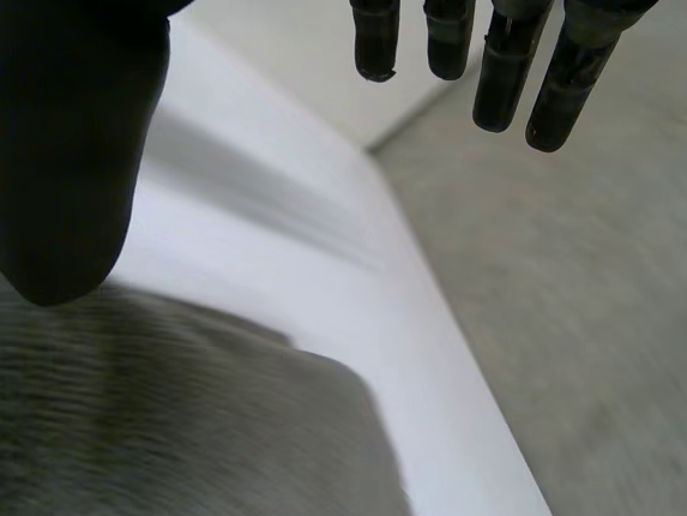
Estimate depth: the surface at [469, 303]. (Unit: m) 0.717 metres
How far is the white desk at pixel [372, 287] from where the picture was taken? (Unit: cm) 55.5 centimetres
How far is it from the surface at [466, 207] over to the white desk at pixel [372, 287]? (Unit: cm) 29.3 centimetres
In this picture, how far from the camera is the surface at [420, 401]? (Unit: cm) 48.4 centimetres
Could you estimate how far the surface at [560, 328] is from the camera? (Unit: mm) 626 millimetres
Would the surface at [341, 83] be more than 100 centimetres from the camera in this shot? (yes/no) no
